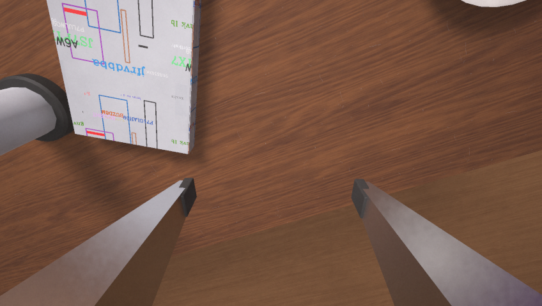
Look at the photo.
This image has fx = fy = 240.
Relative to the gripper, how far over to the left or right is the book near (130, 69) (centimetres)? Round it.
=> Roughly 17 cm left for the book near (130, 69).
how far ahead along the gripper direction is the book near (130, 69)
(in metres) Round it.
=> About 0.18 m along the axis.
